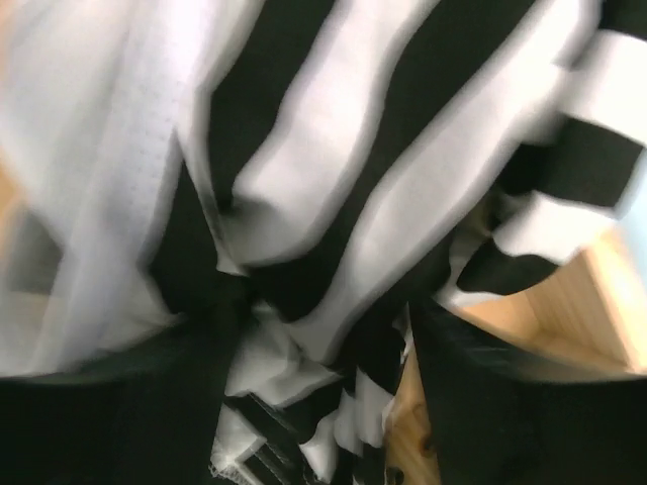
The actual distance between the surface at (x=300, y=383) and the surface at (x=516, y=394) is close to 4 inches.
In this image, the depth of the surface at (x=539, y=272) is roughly 4 inches.
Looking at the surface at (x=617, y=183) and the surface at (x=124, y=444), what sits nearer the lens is the surface at (x=124, y=444).
